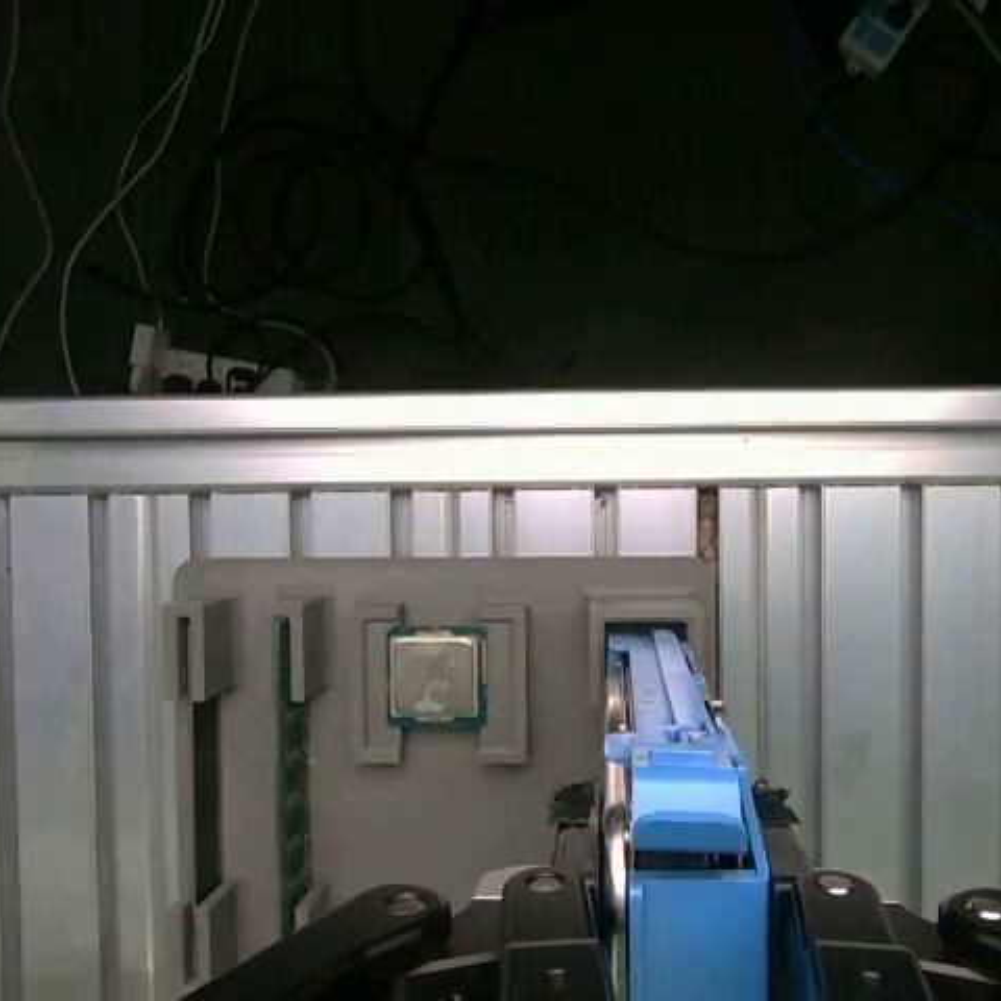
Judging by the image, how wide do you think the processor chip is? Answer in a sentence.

Edge to edge, the processor chip spans 34mm.

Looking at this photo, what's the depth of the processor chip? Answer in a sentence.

The estimated depth of the processor chip from the camera is 299mm.

